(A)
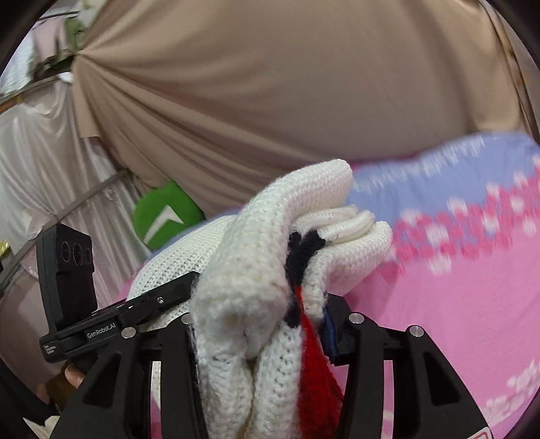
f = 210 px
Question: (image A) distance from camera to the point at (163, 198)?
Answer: 79.7 centimeters.

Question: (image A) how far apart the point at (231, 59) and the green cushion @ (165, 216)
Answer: 67.1 centimeters

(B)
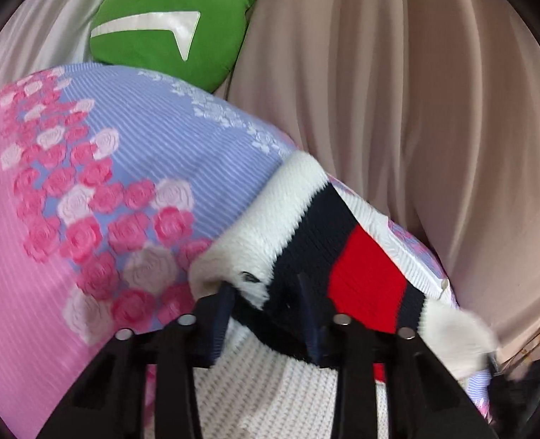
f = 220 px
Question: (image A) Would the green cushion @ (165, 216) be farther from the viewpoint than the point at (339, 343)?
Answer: Yes.

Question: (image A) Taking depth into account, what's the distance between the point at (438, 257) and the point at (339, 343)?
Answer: That's roughly 25.0 centimeters.

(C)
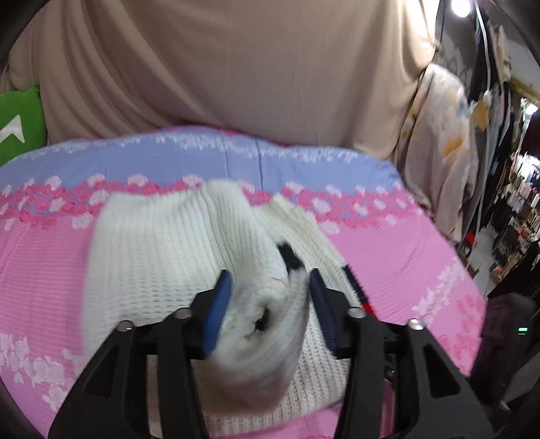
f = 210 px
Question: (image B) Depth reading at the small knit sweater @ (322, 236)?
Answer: Estimated at 16.0 centimeters.

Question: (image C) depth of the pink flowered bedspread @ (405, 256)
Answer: About 32.4 centimeters from the camera.

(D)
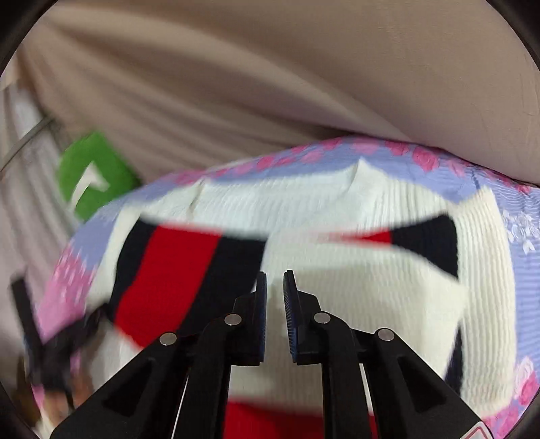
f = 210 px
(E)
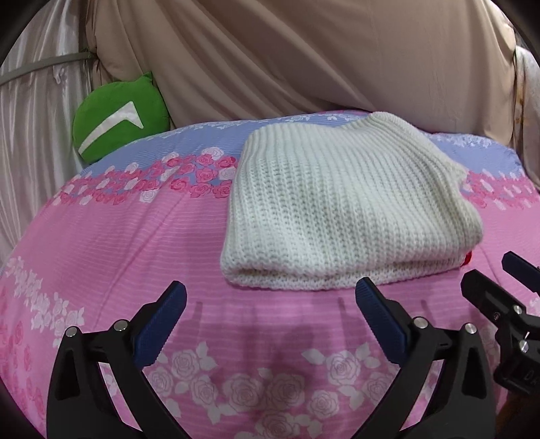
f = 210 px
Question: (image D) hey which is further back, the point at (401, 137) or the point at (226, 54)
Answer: The point at (401, 137) is the more distant one.

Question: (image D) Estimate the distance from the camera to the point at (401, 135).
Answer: It's about 19.0 centimeters away.

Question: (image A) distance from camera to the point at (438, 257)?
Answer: Close to 21.7 centimeters.

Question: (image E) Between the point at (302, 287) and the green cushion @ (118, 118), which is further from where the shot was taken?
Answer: the green cushion @ (118, 118)

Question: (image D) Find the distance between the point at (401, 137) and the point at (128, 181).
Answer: Close to 63.0 centimeters.

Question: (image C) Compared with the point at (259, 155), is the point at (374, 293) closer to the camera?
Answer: Yes.

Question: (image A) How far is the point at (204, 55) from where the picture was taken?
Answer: Roughly 36.7 centimeters.

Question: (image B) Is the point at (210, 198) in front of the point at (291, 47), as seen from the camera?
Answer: Yes.

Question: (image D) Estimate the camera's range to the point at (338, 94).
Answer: Depth: 16.8 centimeters.

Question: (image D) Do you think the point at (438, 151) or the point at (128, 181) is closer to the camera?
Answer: the point at (438, 151)

